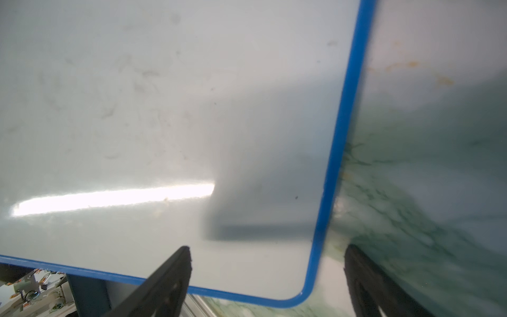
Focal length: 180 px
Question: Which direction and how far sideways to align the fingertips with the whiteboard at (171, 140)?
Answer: Approximately 5.3 centimetres to the left.

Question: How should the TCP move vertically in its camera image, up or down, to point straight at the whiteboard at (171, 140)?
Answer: Up, in its own frame.

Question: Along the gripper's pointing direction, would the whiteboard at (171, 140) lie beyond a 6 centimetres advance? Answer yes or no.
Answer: no

